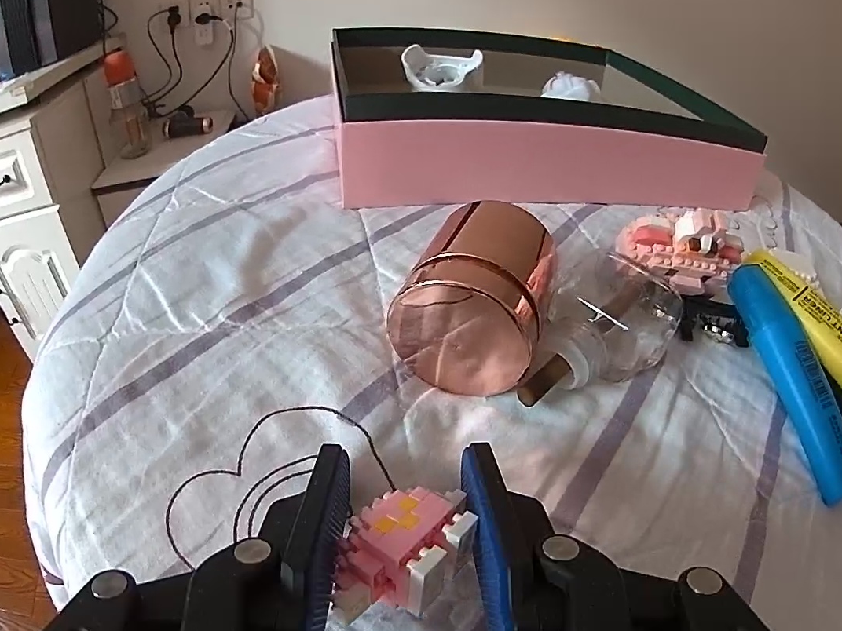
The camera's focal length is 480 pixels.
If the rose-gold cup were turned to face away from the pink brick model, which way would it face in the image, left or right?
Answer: left
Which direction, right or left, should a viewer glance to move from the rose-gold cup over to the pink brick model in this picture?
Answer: right
